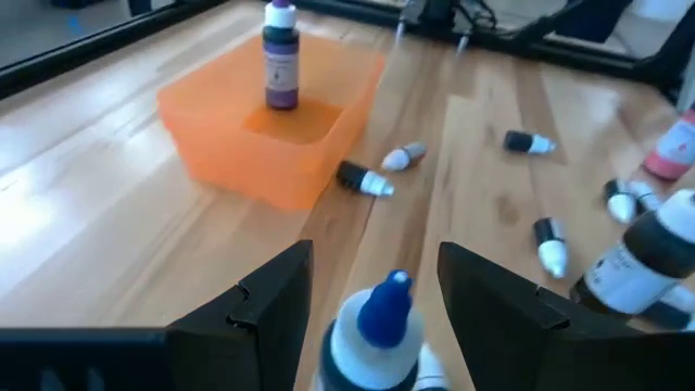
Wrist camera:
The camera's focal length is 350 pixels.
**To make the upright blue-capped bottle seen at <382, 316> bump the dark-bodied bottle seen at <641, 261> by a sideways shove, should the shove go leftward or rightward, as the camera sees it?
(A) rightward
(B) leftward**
(A)

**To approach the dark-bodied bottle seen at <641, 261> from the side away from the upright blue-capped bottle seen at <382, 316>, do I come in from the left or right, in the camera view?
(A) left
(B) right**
(B)

